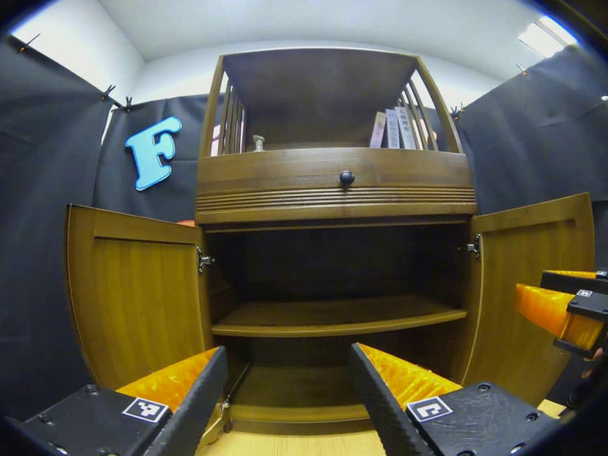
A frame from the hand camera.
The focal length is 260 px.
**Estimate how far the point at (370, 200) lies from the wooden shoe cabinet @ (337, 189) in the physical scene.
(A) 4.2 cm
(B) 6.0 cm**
B

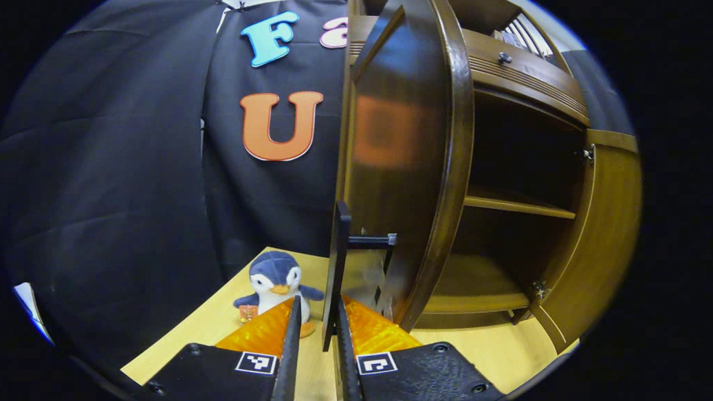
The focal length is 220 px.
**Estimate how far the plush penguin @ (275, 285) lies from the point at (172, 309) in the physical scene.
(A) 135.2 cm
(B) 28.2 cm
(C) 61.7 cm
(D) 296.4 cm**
C

